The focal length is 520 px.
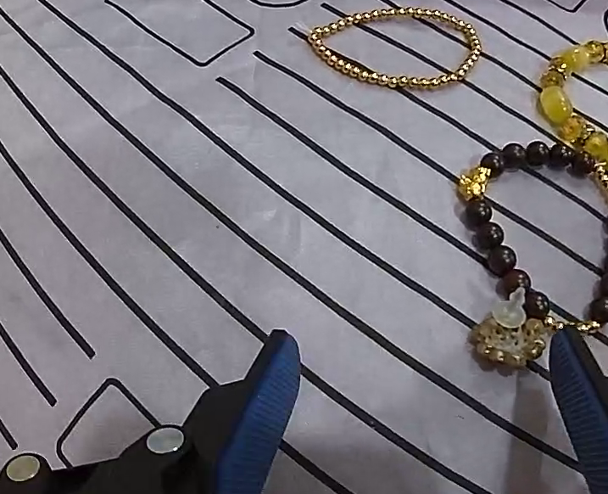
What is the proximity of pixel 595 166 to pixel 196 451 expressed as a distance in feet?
0.467

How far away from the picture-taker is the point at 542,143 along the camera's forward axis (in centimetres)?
14.9

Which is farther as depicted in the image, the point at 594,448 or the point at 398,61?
the point at 398,61

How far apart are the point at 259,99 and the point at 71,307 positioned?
91mm

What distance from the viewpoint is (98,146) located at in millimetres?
168

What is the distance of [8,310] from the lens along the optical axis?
143 mm

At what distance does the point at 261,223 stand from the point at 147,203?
0.123 feet

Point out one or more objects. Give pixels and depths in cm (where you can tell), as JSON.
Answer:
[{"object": "thin gold bead bracelet", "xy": [395, 55]}, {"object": "charm", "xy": [509, 339], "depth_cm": 12.4}]

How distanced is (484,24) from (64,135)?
6.55 inches

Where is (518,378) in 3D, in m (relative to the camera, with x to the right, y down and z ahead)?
(0.053, 0.035, 0.122)

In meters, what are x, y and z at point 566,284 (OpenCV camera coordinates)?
(0.073, 0.012, 0.134)

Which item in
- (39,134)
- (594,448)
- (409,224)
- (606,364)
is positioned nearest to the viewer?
(594,448)

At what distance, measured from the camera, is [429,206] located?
0.488 feet

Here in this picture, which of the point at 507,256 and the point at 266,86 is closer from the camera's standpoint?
the point at 507,256

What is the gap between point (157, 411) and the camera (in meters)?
0.127

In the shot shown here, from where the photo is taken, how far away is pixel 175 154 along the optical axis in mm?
164

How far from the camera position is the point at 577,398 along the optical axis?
0.302ft

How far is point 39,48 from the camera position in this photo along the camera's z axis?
0.196m
